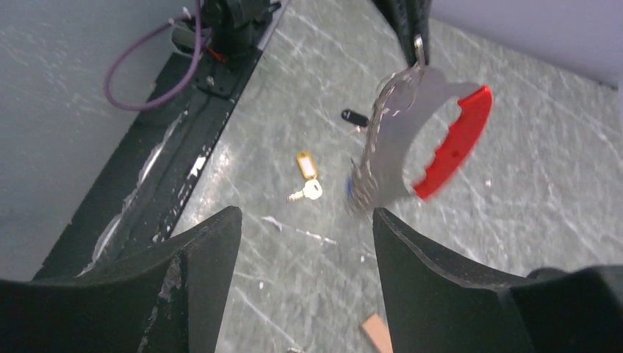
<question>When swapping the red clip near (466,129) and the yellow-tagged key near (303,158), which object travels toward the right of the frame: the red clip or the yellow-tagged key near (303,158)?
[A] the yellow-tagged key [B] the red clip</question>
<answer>[A] the yellow-tagged key</answer>
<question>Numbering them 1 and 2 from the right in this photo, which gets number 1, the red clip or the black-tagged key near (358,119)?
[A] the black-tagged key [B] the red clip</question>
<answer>[B] the red clip</answer>
